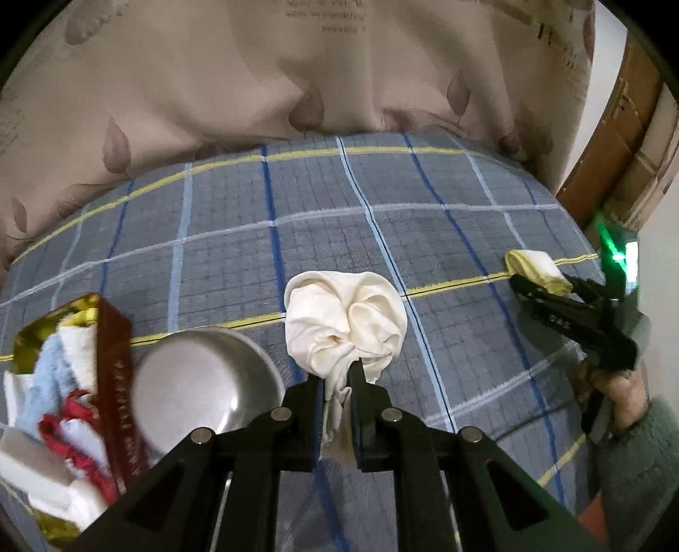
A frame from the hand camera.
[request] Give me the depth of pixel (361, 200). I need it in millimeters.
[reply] 281 millimeters
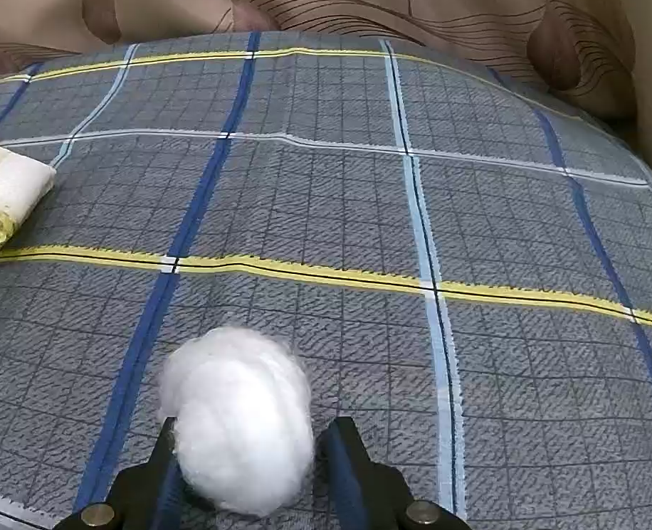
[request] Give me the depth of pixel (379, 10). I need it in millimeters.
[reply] 338 millimeters
